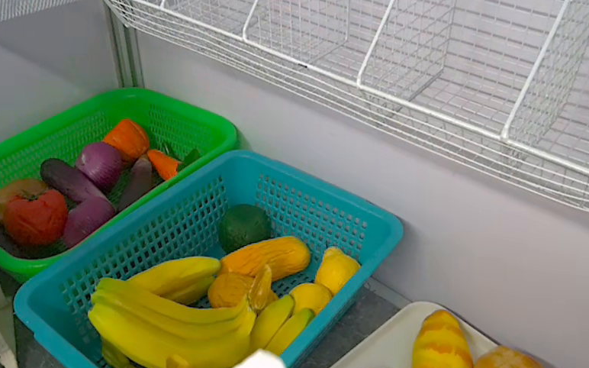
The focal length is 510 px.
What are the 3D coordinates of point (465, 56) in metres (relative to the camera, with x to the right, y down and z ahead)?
(0.155, -0.105, 0.500)

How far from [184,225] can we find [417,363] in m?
0.320

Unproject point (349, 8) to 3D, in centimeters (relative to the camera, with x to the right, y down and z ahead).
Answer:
(5.3, -16.2, 55.1)

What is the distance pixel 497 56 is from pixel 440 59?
5.3 centimetres

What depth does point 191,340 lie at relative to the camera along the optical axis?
19.28 inches

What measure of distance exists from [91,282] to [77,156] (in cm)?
31.0

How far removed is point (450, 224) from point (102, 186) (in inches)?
19.20

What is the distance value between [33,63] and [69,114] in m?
0.080

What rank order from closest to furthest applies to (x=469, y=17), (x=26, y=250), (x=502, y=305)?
(x=469, y=17), (x=502, y=305), (x=26, y=250)

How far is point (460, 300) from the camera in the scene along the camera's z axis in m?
0.609

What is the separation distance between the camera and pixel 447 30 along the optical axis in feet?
1.652

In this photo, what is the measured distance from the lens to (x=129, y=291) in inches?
19.96

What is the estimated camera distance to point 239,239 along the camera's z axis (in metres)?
0.652

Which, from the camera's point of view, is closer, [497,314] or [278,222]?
[497,314]

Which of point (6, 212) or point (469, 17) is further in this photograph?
point (6, 212)

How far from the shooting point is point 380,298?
25.05 inches

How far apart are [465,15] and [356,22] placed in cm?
11.3

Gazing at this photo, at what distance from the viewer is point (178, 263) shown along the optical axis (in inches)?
22.66

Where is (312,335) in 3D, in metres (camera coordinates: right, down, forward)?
(0.016, 0.129, 0.453)

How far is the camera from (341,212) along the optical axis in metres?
0.628

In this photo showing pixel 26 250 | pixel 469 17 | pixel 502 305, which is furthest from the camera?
pixel 26 250

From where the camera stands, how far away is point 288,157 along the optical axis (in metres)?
0.718

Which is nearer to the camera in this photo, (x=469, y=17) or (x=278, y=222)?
(x=469, y=17)
